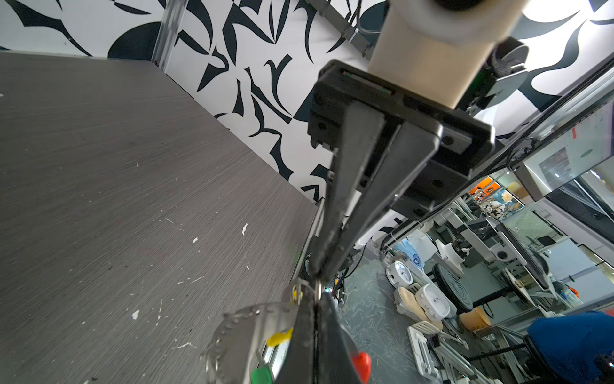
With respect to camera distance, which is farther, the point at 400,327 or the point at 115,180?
the point at 400,327

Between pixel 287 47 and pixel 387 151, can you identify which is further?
pixel 287 47

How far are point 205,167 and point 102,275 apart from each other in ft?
0.978

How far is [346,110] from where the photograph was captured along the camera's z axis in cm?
10.8

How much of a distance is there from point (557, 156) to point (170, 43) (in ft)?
3.793

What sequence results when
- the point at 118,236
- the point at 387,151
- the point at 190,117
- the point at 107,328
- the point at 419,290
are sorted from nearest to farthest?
the point at 387,151, the point at 107,328, the point at 118,236, the point at 190,117, the point at 419,290

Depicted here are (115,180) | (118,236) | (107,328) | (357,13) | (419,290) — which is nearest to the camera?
(107,328)

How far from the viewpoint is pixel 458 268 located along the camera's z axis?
1.158 m

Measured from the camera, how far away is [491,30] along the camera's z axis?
62mm

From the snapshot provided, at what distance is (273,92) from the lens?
71.7 cm

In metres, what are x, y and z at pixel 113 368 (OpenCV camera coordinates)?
(-0.237, 0.202, 0.252)

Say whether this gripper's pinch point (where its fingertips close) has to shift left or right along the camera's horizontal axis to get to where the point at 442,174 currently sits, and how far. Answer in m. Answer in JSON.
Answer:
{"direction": "right", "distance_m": 0.075}

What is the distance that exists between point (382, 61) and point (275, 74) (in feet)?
2.180

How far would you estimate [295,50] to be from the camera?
65.6 centimetres

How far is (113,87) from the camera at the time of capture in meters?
0.526

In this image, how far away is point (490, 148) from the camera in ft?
0.357

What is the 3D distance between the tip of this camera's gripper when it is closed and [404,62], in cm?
11.4

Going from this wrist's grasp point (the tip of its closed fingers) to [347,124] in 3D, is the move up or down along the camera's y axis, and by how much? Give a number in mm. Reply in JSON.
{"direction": "up", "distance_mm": 78}

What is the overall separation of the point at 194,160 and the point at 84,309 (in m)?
0.340

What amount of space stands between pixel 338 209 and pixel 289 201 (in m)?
0.601

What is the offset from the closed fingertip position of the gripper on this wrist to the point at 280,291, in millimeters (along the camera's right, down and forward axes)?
(-72, 164, 362)

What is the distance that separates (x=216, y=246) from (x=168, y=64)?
68.5 centimetres

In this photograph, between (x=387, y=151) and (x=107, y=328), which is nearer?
(x=387, y=151)

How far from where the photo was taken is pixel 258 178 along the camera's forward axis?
26.02 inches

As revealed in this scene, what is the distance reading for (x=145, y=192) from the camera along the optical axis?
410mm

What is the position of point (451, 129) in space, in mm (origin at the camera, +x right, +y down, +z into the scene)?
(72, -27, 113)

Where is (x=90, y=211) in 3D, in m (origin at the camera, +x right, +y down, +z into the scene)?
(-0.352, 0.041, 0.335)
